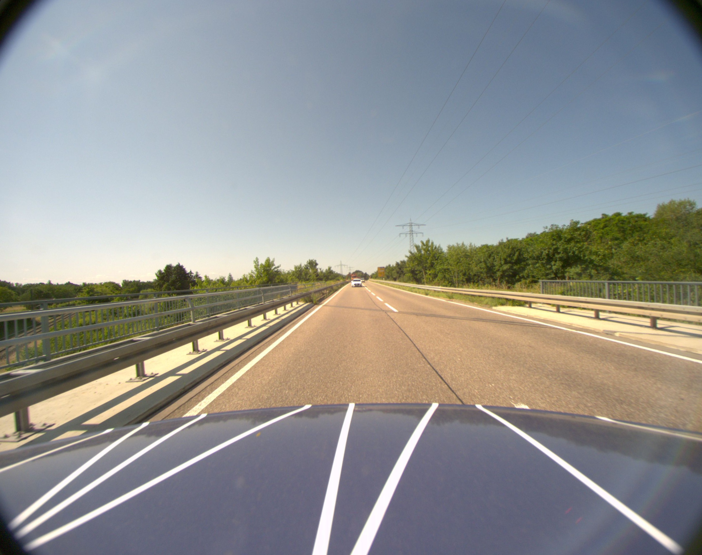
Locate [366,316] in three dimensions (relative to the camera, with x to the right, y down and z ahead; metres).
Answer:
(0.65, 1.63, 11.05)

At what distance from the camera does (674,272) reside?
1633 centimetres

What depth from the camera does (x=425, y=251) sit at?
41.5m

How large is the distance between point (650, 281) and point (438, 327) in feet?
62.1

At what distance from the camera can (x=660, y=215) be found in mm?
60422

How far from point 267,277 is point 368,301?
45.0ft

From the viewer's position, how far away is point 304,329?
817 cm

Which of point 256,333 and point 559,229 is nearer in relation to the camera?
point 256,333

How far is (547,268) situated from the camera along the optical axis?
16.7m

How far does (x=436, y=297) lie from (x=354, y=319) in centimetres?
1082

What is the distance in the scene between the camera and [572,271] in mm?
17511

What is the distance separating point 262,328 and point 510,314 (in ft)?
31.6

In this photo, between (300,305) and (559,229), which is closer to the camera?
(300,305)

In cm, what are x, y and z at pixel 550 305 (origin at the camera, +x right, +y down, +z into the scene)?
(672, 85, 837)

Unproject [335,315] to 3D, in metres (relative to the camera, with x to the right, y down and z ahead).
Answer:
(-0.78, 1.59, 11.28)

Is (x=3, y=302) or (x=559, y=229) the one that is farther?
(x=3, y=302)

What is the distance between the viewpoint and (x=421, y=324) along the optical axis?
8.88 meters

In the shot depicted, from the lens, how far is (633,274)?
20229 mm

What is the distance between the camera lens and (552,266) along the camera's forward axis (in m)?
16.7

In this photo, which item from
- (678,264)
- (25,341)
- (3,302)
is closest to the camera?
(25,341)

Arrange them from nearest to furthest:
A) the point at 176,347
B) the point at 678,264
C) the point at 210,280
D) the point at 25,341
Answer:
1. the point at 176,347
2. the point at 25,341
3. the point at 678,264
4. the point at 210,280

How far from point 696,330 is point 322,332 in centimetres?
819

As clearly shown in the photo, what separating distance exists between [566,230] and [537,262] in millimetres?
2602
